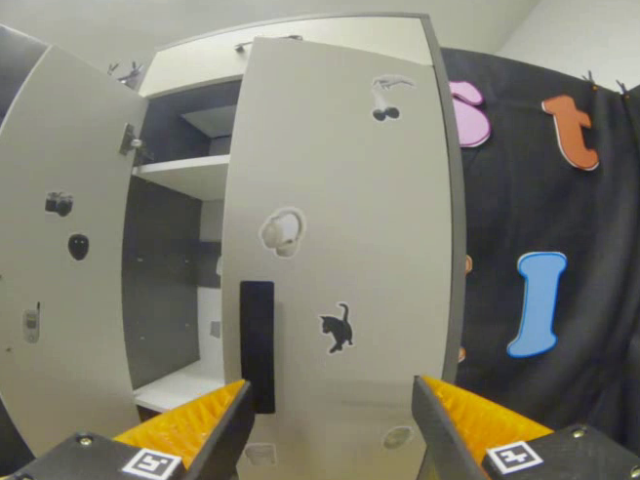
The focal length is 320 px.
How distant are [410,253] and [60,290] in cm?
46.4

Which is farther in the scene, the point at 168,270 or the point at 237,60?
the point at 168,270

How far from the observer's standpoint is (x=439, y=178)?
1.213ft

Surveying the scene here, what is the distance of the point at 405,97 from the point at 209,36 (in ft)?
1.360

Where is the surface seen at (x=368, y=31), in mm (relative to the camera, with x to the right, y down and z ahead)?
(79, -402, 410)

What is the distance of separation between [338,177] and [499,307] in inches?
23.73

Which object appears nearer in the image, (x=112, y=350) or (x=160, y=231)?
(x=112, y=350)

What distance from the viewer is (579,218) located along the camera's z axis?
619 mm

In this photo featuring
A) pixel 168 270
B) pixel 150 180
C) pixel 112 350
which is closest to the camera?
pixel 112 350

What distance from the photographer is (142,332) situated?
49.3 centimetres

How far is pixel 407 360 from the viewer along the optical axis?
350mm

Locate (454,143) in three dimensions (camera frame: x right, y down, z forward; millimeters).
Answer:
(180, -149, 375)

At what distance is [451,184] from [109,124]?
513mm

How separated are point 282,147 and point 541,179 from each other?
2.301 ft

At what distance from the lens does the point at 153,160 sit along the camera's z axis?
502mm

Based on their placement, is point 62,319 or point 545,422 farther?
point 545,422

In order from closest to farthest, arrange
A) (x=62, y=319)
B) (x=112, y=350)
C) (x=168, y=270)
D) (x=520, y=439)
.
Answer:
(x=520, y=439), (x=62, y=319), (x=112, y=350), (x=168, y=270)

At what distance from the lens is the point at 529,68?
66.8 cm

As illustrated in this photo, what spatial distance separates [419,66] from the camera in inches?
14.89

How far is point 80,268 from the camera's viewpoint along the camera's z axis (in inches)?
13.65

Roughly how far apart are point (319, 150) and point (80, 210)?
34.5 cm

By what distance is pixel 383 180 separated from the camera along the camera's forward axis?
0.355m

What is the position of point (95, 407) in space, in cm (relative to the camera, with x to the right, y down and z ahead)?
(-35.3, 28.8, 31.9)
